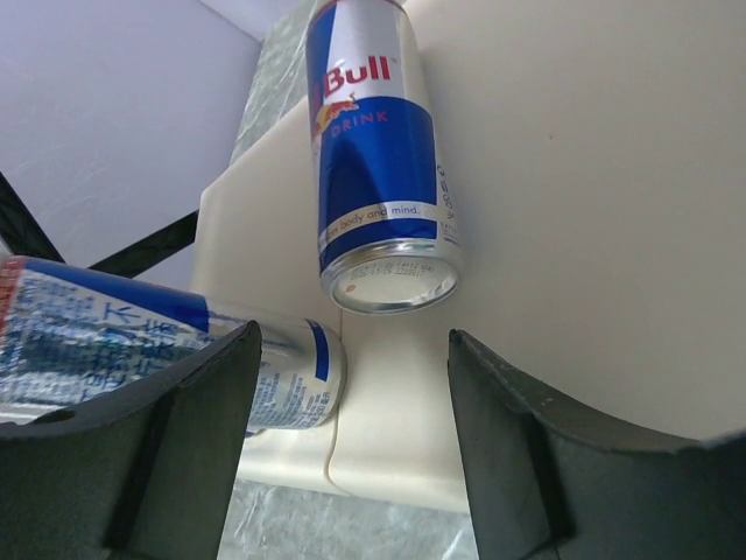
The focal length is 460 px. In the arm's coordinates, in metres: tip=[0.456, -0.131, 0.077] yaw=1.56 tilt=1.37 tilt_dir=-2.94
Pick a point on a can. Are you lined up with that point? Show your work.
Can: pixel (389, 250)
Going straight down, the gripper lands at: (428, 357)
Offset right in the image ≈ 0.019 m (as if seen from straight overhead; perspective puts the point's pixel left of the landing spot)
Offset up in the image ≈ 0.024 m
Image right, in the arm's axes = (cos(yaw), sin(yaw)) = (cos(1.56), sin(1.56)) = (0.011, 1.000)
Image up, in the arm's axes = (-sin(yaw), cos(yaw)) = (-1.000, 0.011)
Move = offset right · image right + offset up · image up = 0.019 · (0.011, 1.000) + 0.024 · (-1.000, 0.011) = (-0.024, 0.019) m
New position = tip + move = (0.456, -0.131) + (-0.024, 0.019) = (0.432, -0.112) m
Distance to move = √((-0.024)² + 0.019²) = 0.031 m
Lined up (within 0.02 m)? 0.031 ≥ 0.02, so no
